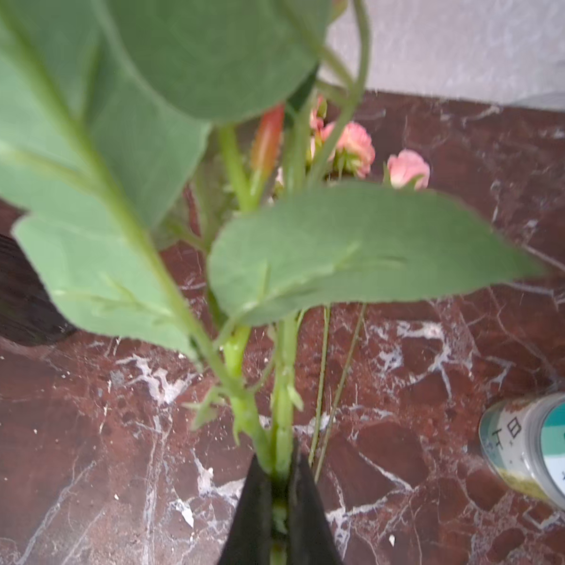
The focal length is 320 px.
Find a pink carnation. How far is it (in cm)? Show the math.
Position in the image: (407, 165)
Edge pixels: (387, 167), (430, 171)
Apparent size = sqrt((430 - 387)^2 + (171 - 167)^2) = 43 px
True size ≈ 5.0 cm
Distance from the camera = focal length * true size / apparent size = 320 * 5.0 / 43 = 37.2 cm
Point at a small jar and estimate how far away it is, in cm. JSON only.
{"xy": [564, 448], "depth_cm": 24.3}
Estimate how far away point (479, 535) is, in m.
0.300
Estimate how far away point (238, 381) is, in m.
0.074
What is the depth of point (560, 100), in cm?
44.7
